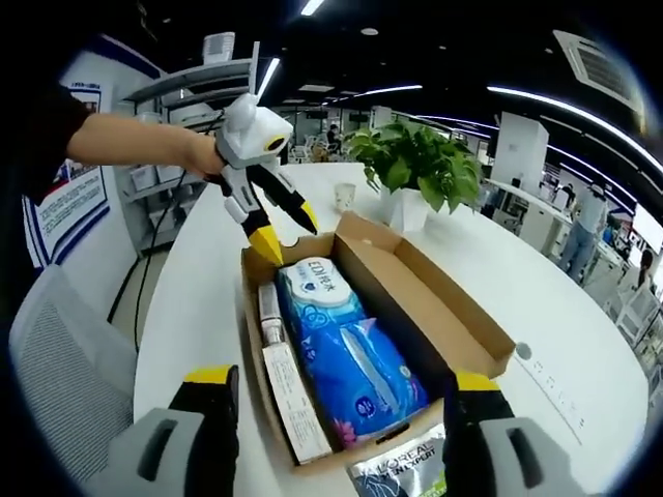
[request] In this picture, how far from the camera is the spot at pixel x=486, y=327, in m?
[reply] 0.262
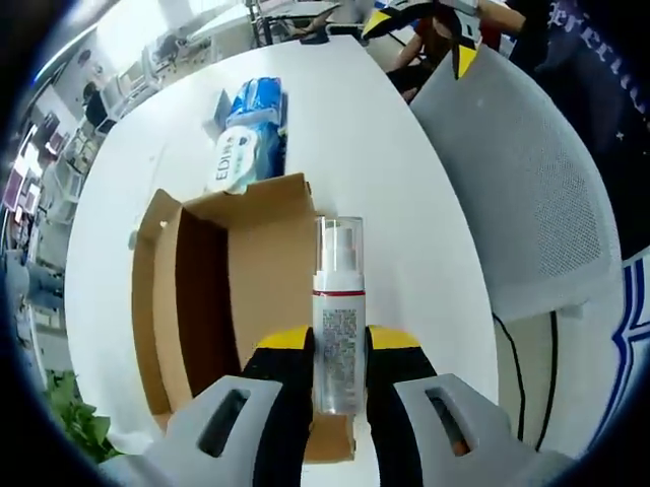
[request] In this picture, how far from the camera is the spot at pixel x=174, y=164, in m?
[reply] 0.343
